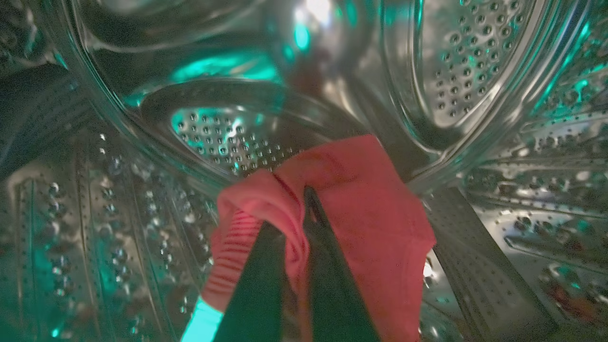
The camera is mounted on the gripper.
1. Quick one: depth of point (x=421, y=161), in metres? Just the number.
0.340
